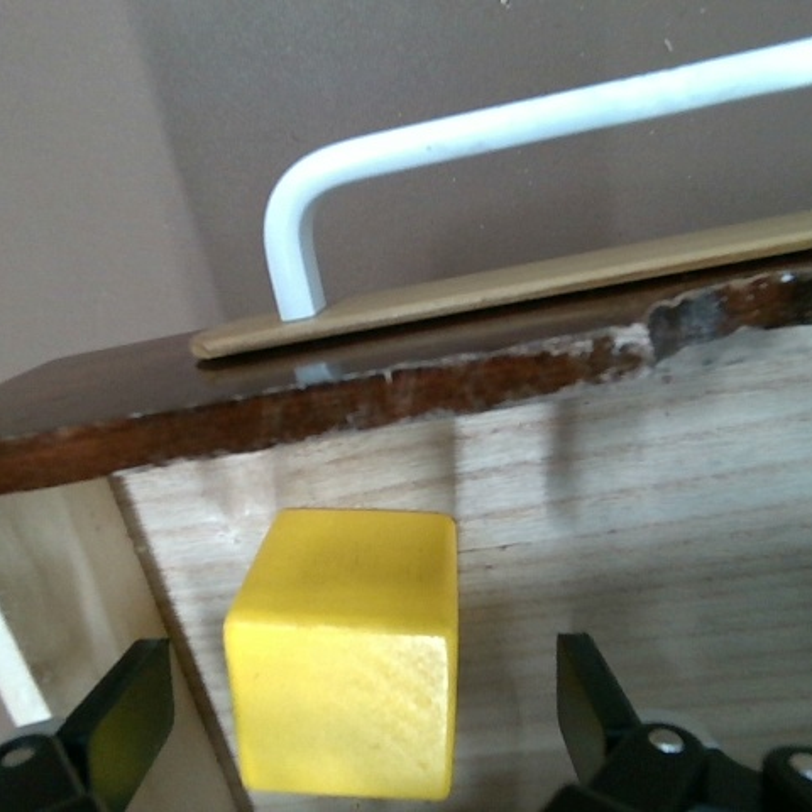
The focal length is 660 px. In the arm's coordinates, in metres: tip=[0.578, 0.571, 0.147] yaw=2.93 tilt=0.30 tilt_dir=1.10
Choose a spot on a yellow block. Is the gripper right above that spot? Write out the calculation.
Yellow block: pixel (347, 652)
Where the gripper would land: (365, 646)
Gap right in the image ≈ 0.000 m
Gap up in the image ≈ 0.020 m
Image right, in the arm's axes = (cos(yaw), sin(yaw)) = (cos(2.93), sin(2.93)) = (-0.978, 0.210)
Image up, in the arm's axes = (-sin(yaw), cos(yaw)) = (-0.210, -0.978)
Move = gap right * image right + gap up * image up = 0.000 * (-0.978, 0.210) + 0.020 * (-0.210, -0.978) = (-0.004, -0.020) m
New position = tip + move = (0.578, 0.571) + (-0.004, -0.020) = (0.574, 0.551) m
Length of the move = sqrt((-0.004)^2 + (-0.020)^2) = 0.02040 m
Lined up (within 0.02 m)? 0.02040 >= 0.02, so no
